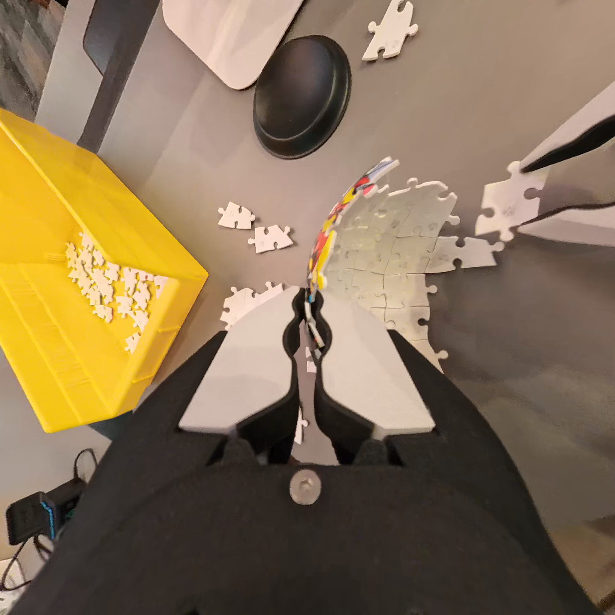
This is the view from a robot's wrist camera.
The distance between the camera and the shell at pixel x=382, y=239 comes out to 17.1 cm.
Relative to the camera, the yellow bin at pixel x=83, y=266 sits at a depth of 38.2 cm.
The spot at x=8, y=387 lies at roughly 61.2 cm from the camera.
